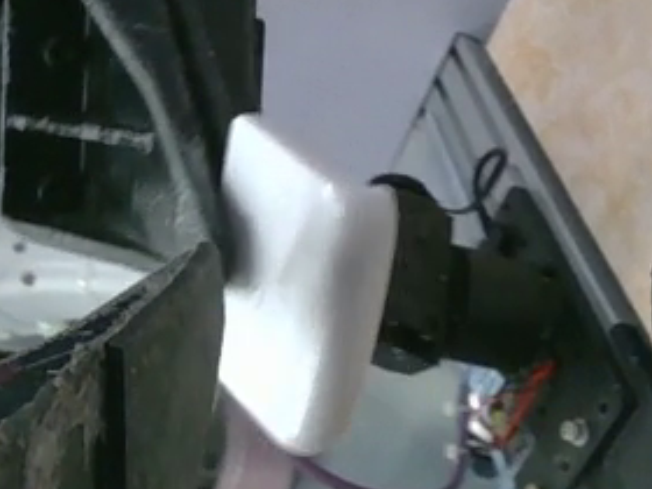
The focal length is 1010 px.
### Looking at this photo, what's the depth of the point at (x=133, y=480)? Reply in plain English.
The depth of the point at (x=133, y=480) is 112 mm.

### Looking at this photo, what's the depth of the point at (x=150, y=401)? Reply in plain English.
The depth of the point at (x=150, y=401) is 116 mm.

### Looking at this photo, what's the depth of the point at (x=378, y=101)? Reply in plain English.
The depth of the point at (x=378, y=101) is 826 mm.

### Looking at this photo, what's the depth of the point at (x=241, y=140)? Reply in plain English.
The depth of the point at (x=241, y=140) is 167 mm.

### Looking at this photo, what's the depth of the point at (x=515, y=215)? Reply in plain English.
The depth of the point at (x=515, y=215) is 618 mm.

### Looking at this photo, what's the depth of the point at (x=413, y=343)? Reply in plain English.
The depth of the point at (x=413, y=343) is 520 mm.

